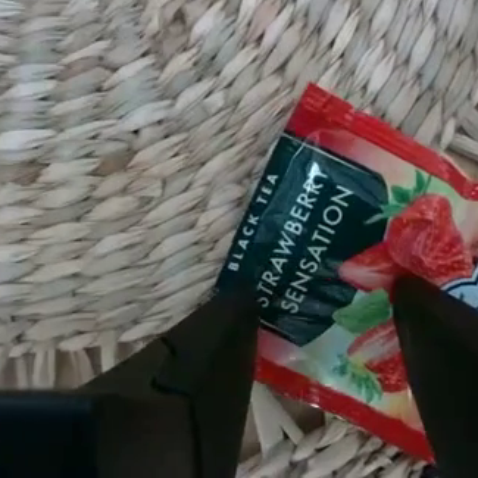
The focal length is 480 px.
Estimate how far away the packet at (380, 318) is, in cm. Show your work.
True size ≈ 6.2 cm
Edge pixels: (336, 413), (452, 164)
Size in the image = √((452 − 336)² + (413 − 164)²) = 275 px
Distance = focal length × true size ÷ size in the image = 480 × 6.2 ÷ 275 = 10.8 cm
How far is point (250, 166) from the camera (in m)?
0.11
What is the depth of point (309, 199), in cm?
10.2
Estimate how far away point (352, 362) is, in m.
0.11
